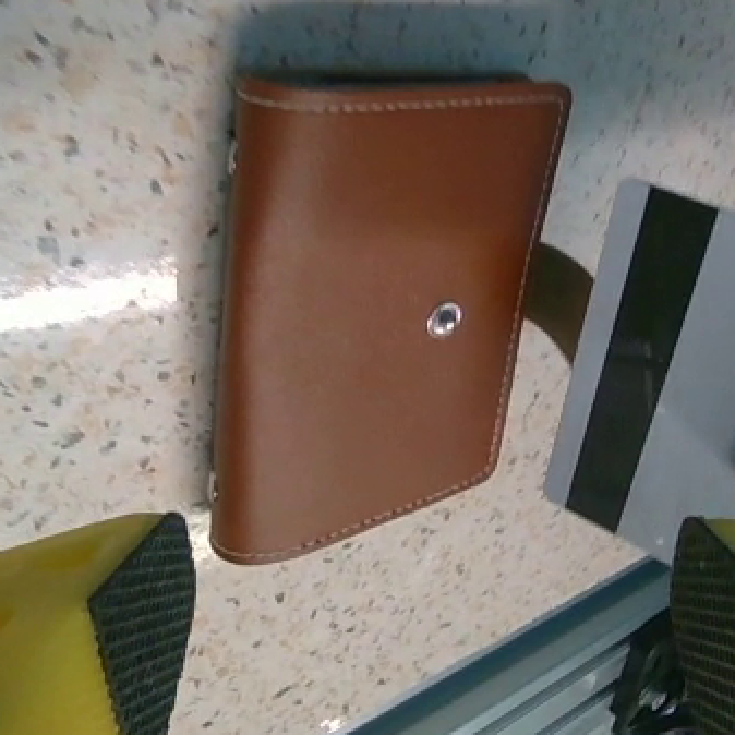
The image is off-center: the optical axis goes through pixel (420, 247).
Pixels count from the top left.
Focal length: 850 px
Where in 3D space is the striped credit card, relative to the camera? Use the camera axes x right, y down, z forward and give the answer in inches.
Answer:
(2.2, 0.6, 6.1)
